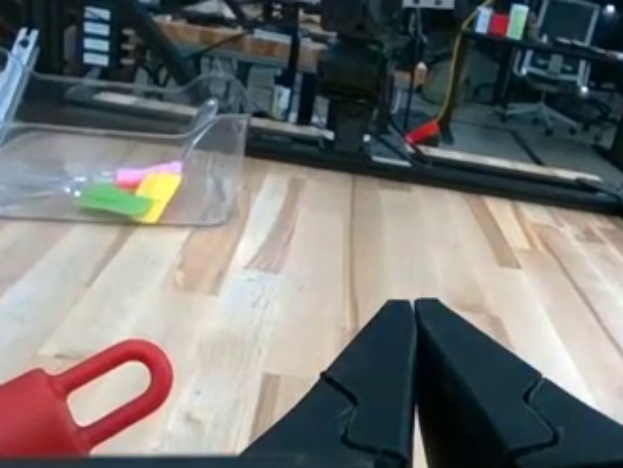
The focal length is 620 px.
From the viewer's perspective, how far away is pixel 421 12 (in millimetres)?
578

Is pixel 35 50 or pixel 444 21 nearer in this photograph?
pixel 444 21

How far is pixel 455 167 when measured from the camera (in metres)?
0.809

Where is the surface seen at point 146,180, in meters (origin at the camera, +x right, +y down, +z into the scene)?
(-0.136, -0.044, 0.527)

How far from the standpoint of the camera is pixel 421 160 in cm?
77.5

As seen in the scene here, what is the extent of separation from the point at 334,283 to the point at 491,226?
251mm

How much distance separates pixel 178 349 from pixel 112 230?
17.9cm

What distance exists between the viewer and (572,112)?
481.1 cm

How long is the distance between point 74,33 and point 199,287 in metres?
0.446

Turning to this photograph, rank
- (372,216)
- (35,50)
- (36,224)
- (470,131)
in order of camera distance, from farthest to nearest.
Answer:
(470,131) > (35,50) > (372,216) > (36,224)

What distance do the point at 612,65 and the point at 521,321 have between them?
4864 mm

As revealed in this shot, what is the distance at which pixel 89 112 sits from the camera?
754 millimetres

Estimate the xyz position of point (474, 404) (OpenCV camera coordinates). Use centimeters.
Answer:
(1.8, 1.9, 6.8)

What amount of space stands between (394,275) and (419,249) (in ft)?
0.226

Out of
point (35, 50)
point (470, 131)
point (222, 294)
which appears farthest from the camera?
point (470, 131)

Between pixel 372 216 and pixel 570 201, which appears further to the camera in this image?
pixel 570 201

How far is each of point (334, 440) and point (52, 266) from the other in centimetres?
44.6

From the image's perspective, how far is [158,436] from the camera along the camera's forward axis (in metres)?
0.324

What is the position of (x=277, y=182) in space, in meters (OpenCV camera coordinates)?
(-0.036, -0.057, 0.690)

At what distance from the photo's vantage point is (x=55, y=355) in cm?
37.5

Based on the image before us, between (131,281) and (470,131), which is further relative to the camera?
(470,131)

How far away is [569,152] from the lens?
15.026 feet

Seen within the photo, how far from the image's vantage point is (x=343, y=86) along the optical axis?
72.4cm
